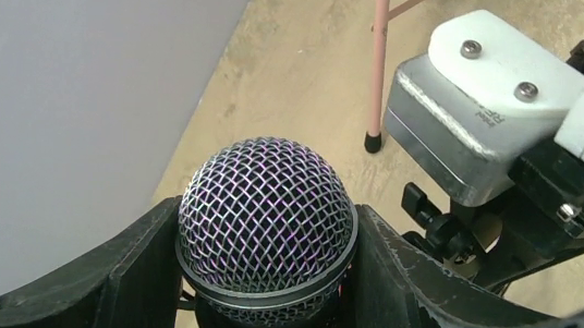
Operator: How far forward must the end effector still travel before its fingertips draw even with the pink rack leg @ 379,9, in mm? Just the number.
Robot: 292
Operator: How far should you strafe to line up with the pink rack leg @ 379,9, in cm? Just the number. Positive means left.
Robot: -8.5
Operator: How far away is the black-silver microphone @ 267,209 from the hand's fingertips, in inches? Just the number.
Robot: 1.3
